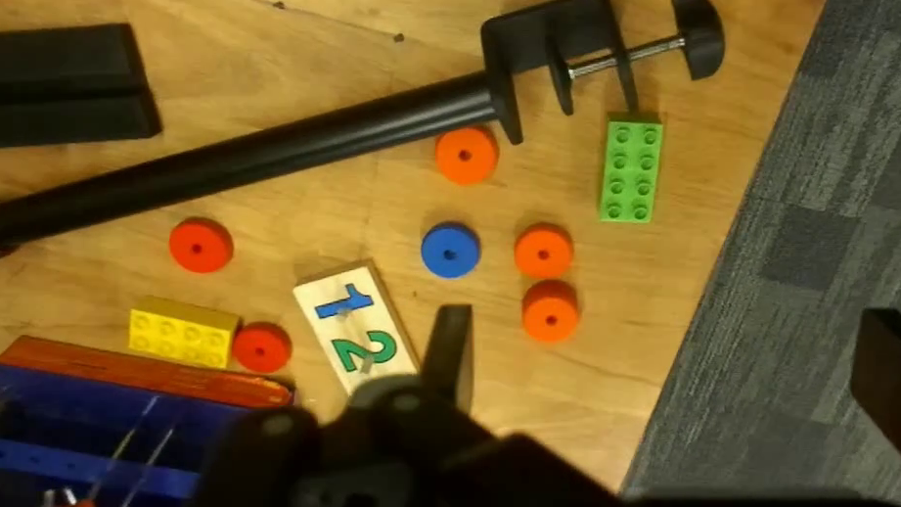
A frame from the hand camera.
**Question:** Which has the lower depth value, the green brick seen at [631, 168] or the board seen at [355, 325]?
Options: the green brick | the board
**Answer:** the green brick

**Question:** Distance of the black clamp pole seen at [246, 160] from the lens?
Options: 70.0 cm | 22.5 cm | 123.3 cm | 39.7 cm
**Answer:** 39.7 cm

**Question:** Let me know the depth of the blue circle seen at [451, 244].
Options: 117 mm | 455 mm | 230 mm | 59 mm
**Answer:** 455 mm

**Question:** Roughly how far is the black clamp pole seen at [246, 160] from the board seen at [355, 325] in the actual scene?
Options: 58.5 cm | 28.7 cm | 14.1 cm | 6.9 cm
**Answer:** 14.1 cm

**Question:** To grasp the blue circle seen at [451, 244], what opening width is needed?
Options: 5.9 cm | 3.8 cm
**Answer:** 3.8 cm

